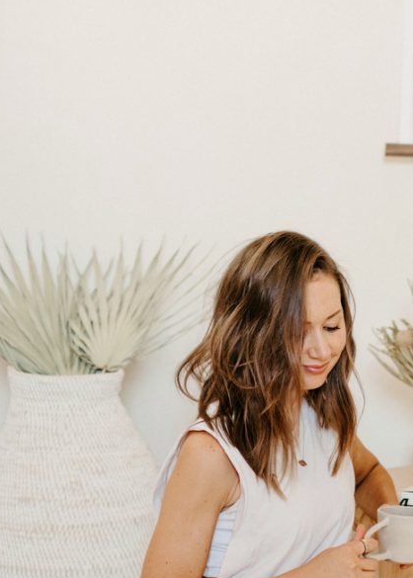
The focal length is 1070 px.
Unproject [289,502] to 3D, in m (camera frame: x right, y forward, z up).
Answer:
(0.13, 1.69, -0.34)

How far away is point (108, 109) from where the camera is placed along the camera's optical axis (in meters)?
2.89

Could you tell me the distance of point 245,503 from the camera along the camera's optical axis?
5.42ft

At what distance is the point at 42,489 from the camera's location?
8.04 feet

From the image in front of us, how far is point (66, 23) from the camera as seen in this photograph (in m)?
2.89

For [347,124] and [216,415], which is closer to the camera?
[216,415]

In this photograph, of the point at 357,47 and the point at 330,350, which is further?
the point at 357,47

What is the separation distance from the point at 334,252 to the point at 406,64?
1.68 feet

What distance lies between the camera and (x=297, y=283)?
1640 millimetres

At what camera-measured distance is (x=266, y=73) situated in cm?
284

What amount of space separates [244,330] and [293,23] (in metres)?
1.41

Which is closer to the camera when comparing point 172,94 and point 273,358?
point 273,358

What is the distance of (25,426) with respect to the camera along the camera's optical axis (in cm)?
252

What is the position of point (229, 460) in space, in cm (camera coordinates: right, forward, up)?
(4, 165, -27)

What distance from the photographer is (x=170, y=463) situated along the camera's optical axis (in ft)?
5.60

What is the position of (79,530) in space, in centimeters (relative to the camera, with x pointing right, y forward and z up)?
(-29, 242, -55)

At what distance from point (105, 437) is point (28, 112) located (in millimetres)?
931

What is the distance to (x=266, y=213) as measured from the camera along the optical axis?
9.35ft

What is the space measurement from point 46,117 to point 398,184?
3.10 ft

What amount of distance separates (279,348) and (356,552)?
330 mm

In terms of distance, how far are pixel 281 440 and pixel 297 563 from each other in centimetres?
21
